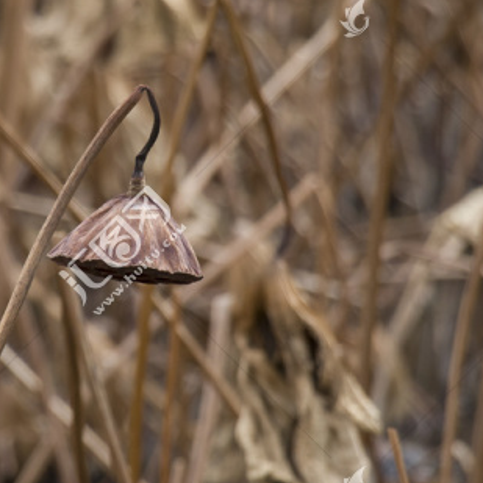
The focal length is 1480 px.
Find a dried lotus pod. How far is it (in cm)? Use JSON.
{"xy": [130, 236], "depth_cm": 70.8}
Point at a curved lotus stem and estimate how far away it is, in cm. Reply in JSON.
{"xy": [150, 139], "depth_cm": 71.1}
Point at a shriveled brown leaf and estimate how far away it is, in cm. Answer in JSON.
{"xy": [294, 404], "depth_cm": 99.1}
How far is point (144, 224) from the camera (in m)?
0.715
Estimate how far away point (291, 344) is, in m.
1.013
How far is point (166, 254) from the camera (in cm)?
70.9
